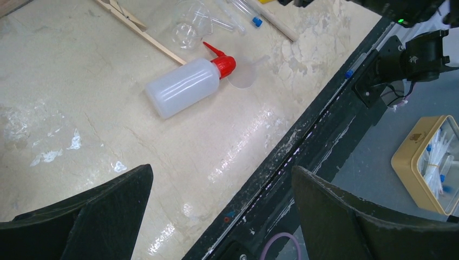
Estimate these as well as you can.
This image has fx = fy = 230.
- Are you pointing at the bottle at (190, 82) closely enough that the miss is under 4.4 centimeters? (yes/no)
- No.
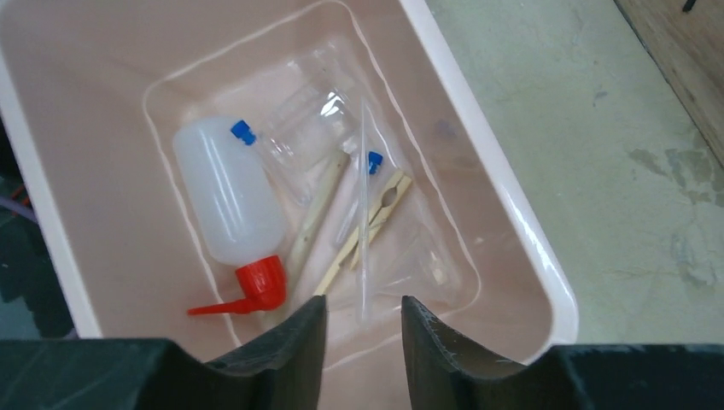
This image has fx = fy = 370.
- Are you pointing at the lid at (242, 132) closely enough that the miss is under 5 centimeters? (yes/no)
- No.
